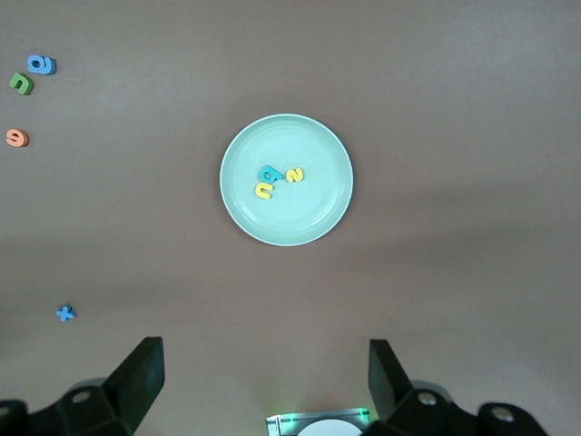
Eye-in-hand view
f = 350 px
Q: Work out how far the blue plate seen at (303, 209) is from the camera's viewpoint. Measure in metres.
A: approximately 0.555 m
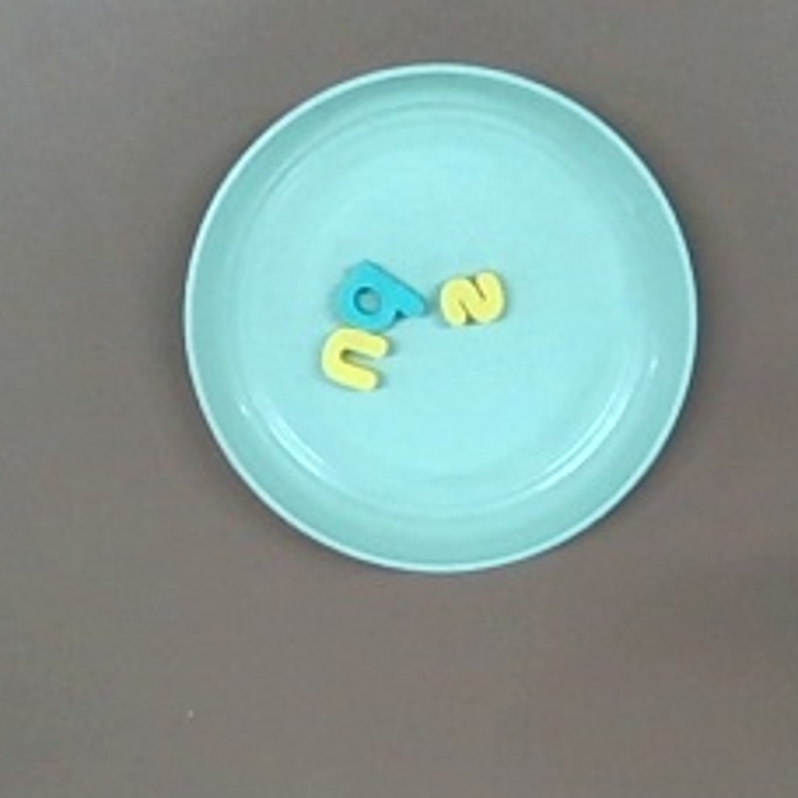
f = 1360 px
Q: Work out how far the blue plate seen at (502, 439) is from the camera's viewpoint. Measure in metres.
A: approximately 0.556 m
